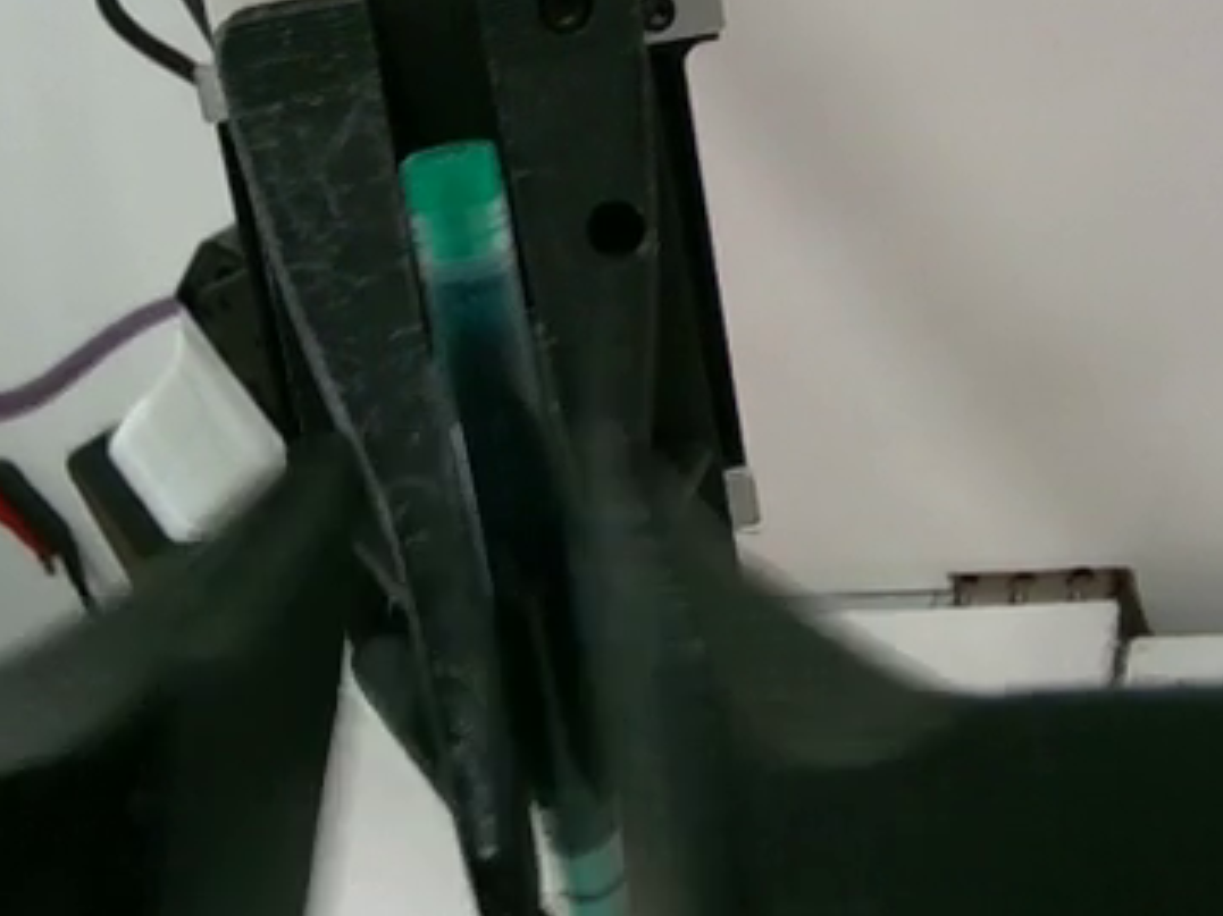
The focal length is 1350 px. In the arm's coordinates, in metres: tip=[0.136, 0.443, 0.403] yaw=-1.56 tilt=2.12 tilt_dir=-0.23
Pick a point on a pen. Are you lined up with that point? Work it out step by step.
Pen: at (465, 304)
Where the gripper would land if it went straight down: (474, 451)
Offset right in the picture ≈ 0.006 m
Offset up in the picture ≈ -0.004 m
Picture right, in the arm's axes = (cos(yaw), sin(yaw)) = (cos(-1.56), sin(-1.56)) = (0.011, -1.000)
Picture up, in the arm's axes = (-sin(yaw), cos(yaw)) = (1.000, 0.011)
Move = offset right · picture right + offset up · picture up = 0.006 · (0.011, -1.000) + (-0.004) · (1.000, 0.011) = (-0.004, -0.006) m
Target = tip + move = (0.136, 0.443) + (-0.004, -0.006) = (0.132, 0.437) m
Length of the move = √((-0.004)² + (-0.006)²) = 0.007 m
Lined up (within 0.02 m)? 0.007 < 0.02, so yes
